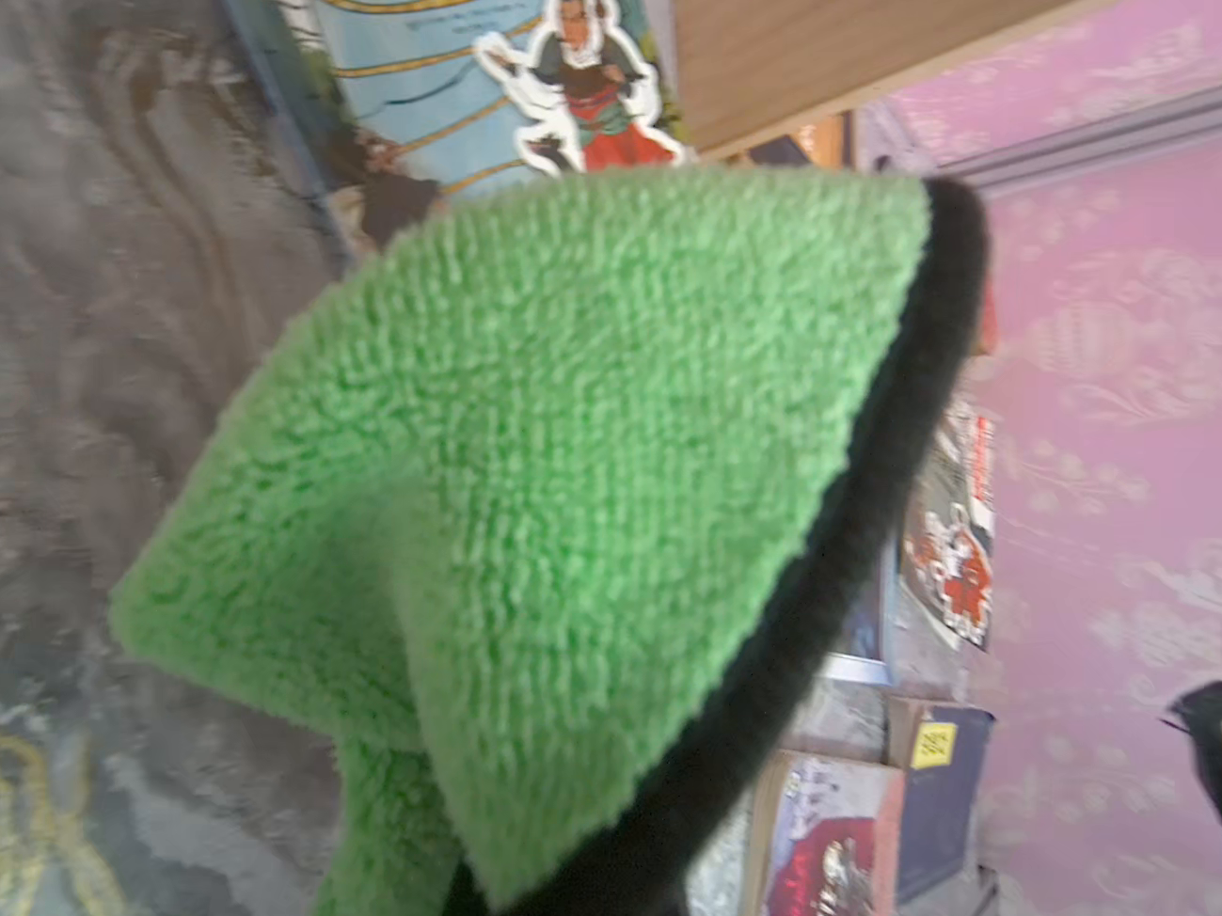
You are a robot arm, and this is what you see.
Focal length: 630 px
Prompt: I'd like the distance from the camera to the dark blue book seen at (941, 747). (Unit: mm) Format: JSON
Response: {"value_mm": 512}

